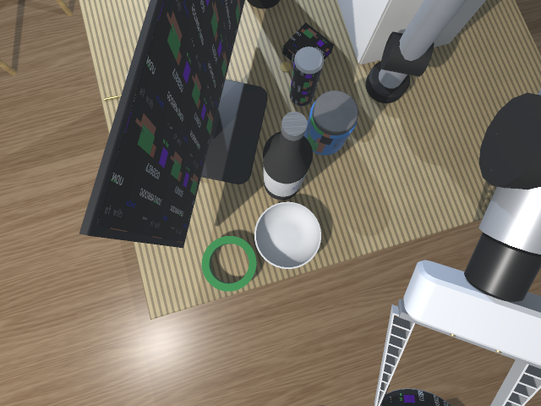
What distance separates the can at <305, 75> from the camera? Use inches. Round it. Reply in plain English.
The can at <305, 75> lies at roughly 23 inches from the camera.

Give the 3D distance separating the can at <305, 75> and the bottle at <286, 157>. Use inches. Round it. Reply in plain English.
The bottle at <286, 157> lies at a distance from the can at <305, 75> of about 9 inches.

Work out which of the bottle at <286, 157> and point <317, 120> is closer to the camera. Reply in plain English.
Comparing how far the bottle at <286, 157> and point <317, 120> are from the camera, the nearer is the bottle at <286, 157>.

